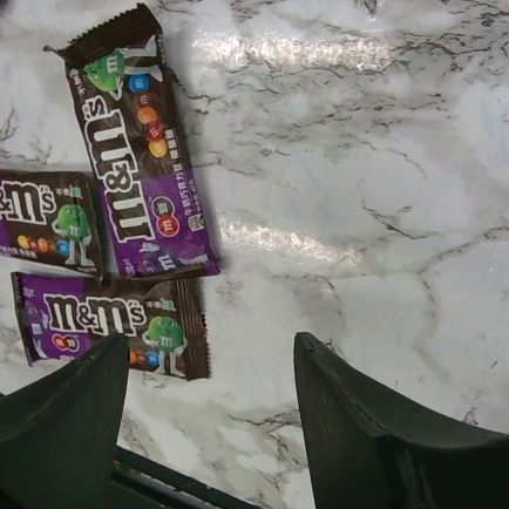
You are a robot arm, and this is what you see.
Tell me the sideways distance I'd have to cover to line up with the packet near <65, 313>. Around 9.3 centimetres left.
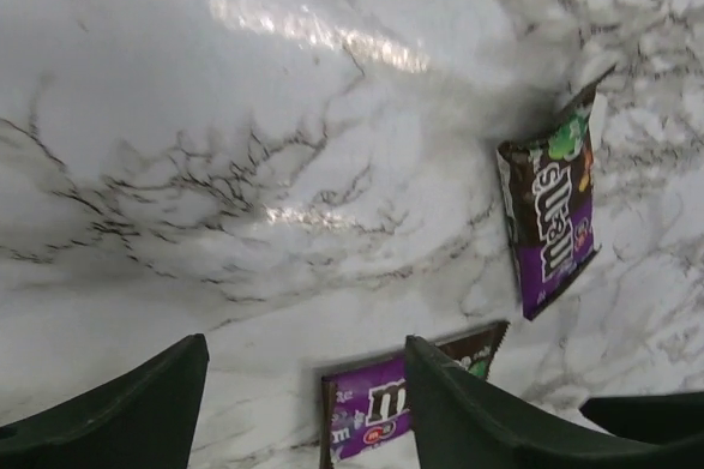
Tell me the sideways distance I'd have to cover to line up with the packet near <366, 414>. Around 2.8 centimetres right.
